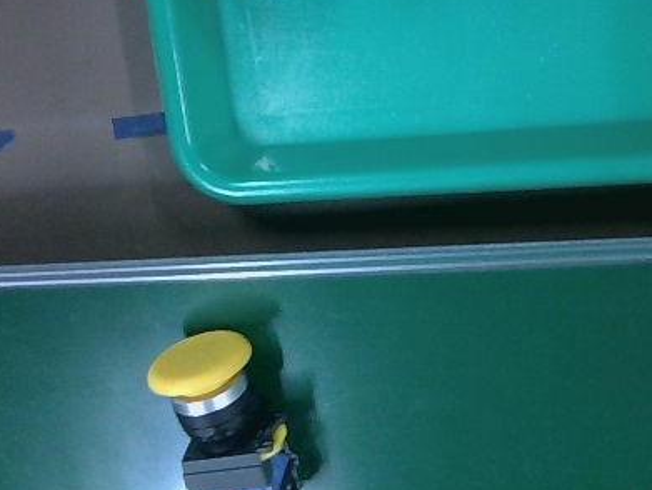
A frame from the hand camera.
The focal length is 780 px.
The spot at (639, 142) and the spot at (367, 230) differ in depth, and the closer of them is the spot at (639, 142).
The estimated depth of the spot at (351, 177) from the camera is 0.285 m.
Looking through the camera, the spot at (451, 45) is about 0.288 m away.
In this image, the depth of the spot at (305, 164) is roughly 0.296 m.
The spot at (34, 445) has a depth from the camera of 0.290 m.
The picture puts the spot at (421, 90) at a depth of 0.294 m.
